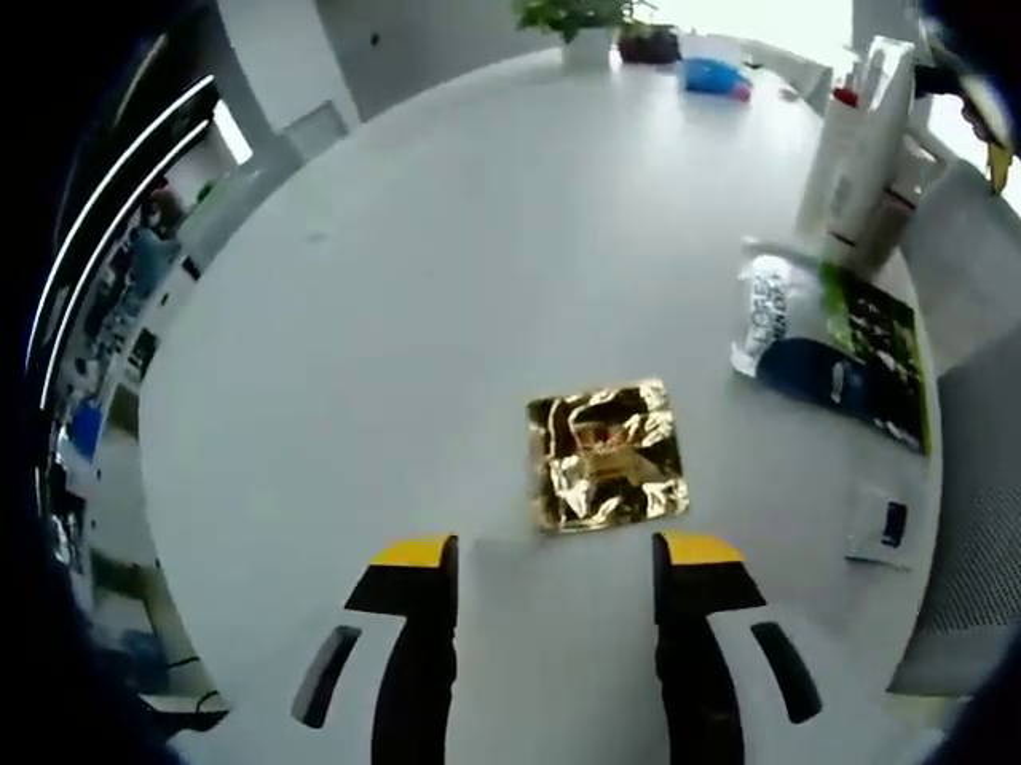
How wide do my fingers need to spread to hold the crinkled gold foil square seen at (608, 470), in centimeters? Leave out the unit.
6.3
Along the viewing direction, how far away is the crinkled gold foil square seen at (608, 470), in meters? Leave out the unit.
0.137
